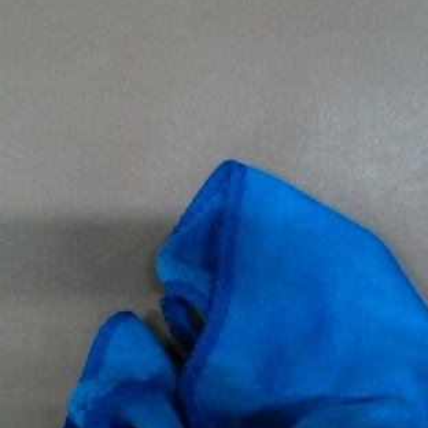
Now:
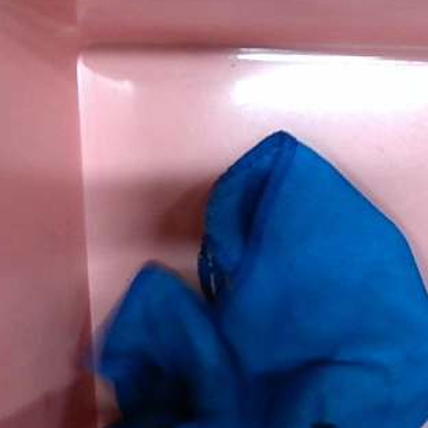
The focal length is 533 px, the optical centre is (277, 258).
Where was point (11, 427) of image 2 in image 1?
out of view
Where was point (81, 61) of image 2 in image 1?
out of view
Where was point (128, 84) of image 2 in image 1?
out of view
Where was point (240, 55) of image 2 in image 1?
out of view
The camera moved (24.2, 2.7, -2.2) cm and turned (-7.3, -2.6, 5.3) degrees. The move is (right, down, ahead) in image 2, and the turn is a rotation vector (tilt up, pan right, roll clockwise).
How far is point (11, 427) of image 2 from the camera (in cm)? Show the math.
Same point in image 1: out of view, so can't triangulate
Depth ≈ 17.0 cm
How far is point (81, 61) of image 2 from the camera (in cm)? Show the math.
Same point in image 1: out of view, so can't triangulate
Depth ≈ 20.3 cm
